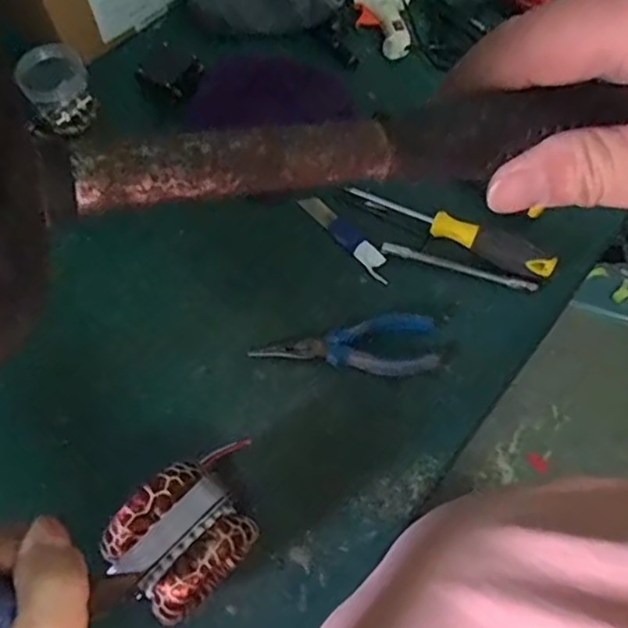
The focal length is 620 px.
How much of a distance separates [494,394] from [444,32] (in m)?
0.409

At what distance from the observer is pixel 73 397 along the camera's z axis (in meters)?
0.514

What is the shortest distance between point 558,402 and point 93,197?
140.3 centimetres

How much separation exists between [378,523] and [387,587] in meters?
0.145

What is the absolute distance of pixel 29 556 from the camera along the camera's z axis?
20.4cm

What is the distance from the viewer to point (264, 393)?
52.3 centimetres

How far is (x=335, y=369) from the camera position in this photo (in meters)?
0.521

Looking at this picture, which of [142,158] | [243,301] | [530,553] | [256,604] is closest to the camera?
[142,158]

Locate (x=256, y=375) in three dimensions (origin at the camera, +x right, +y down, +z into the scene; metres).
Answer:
(-0.049, 0.052, 0.530)

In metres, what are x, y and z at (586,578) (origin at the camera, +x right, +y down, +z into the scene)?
(0.108, 0.104, 0.246)

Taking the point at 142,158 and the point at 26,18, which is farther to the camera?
the point at 26,18

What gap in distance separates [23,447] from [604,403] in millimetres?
1247

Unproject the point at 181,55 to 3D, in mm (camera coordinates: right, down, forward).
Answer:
(-137, -267, 643)

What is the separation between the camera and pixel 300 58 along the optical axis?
0.652 metres

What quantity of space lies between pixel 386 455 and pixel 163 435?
0.604ft

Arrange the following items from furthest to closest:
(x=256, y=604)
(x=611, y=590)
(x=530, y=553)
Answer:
(x=256, y=604)
(x=530, y=553)
(x=611, y=590)

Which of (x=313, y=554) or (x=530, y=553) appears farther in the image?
(x=313, y=554)

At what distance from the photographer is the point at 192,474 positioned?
420 millimetres

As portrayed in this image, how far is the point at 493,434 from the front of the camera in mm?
1336

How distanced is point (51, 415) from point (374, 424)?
0.264 metres

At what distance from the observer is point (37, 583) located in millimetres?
198

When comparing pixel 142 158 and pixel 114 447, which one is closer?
pixel 142 158

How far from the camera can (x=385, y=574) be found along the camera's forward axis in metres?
0.352
